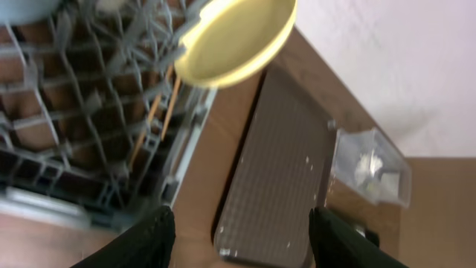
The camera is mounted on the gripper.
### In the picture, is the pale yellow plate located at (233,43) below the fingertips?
No.

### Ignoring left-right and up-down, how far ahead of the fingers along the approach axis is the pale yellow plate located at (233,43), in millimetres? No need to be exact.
Around 272 millimetres.

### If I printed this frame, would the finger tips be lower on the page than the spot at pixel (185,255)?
No.

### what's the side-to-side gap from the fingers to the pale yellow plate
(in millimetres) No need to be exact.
7 millimetres to the left.

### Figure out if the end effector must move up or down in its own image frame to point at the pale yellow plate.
Up.

